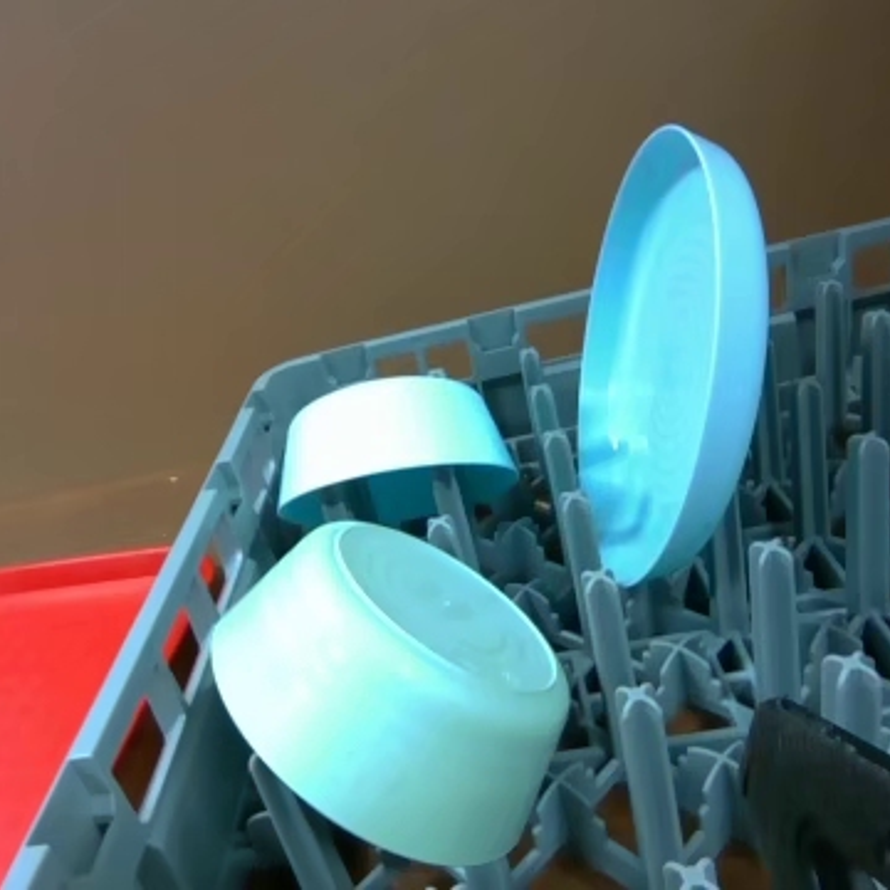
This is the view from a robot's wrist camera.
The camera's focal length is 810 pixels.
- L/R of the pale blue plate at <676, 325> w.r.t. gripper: right
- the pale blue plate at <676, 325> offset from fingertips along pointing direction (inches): 10.7
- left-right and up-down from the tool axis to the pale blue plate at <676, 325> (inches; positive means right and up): [5.4, -1.1]
